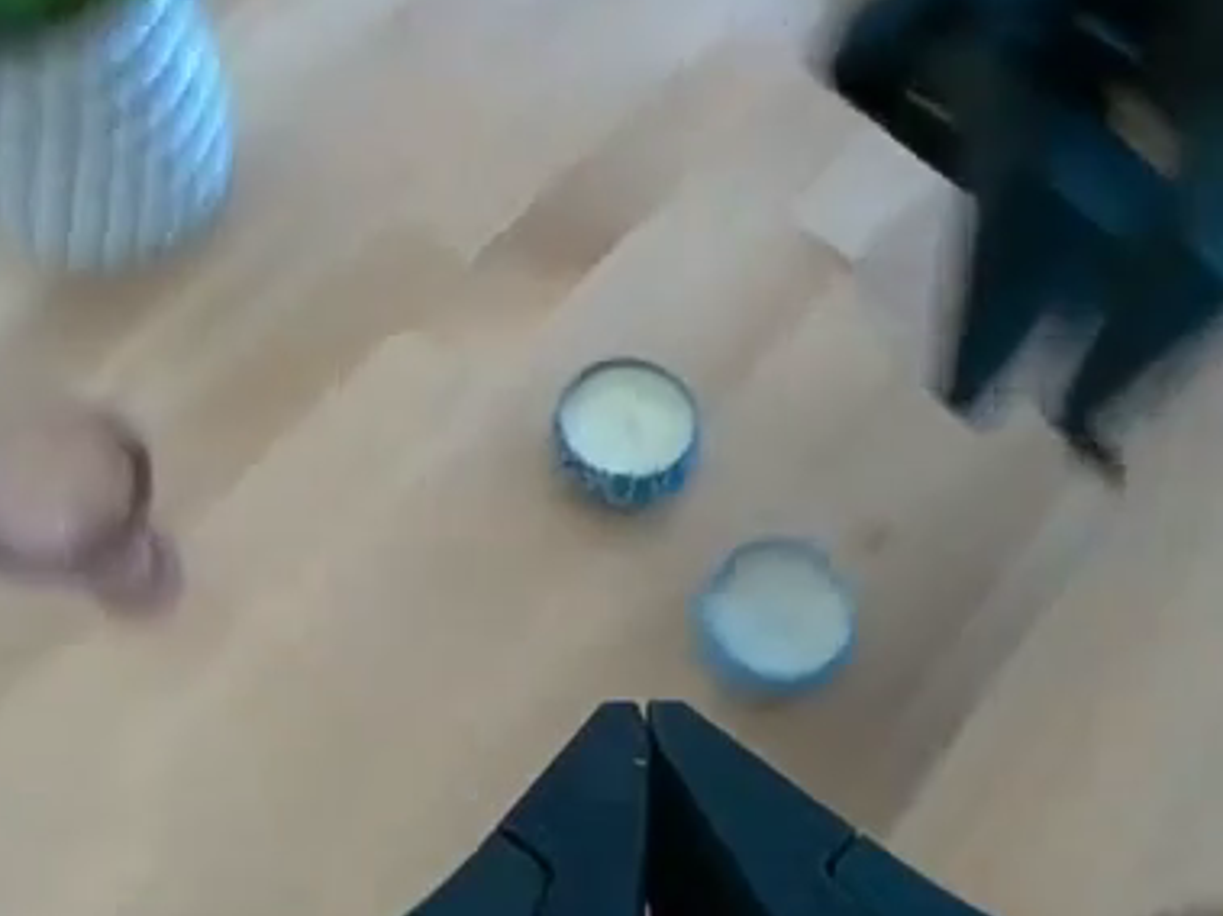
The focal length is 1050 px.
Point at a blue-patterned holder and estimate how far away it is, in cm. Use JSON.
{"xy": [740, 678], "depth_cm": 40.8}
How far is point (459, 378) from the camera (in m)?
0.482
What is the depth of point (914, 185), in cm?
52.9
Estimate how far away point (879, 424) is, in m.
0.477
